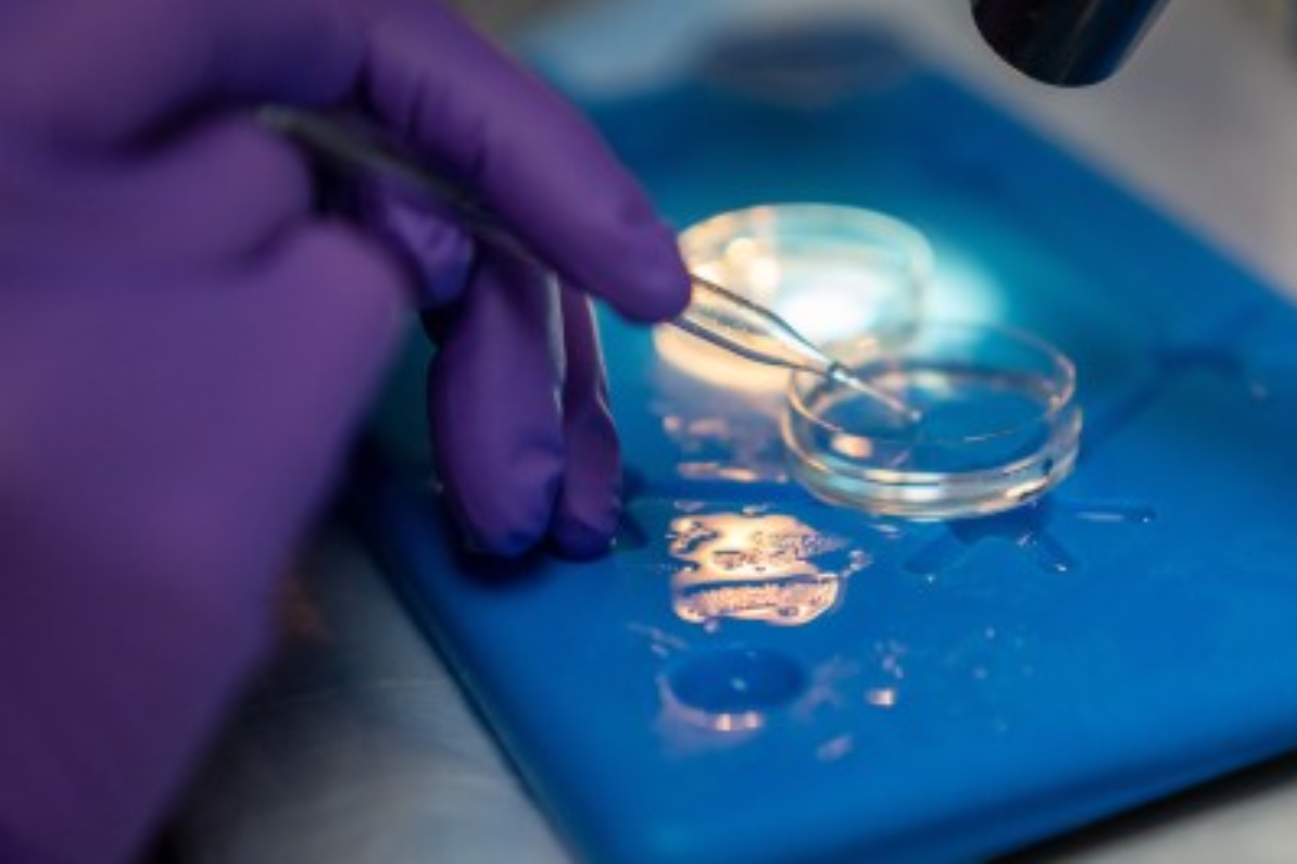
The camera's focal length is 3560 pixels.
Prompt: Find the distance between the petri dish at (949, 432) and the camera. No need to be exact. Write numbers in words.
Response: Seven hundred five millimetres.

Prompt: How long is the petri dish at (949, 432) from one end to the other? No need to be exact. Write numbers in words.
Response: Fifty-seven millimetres.

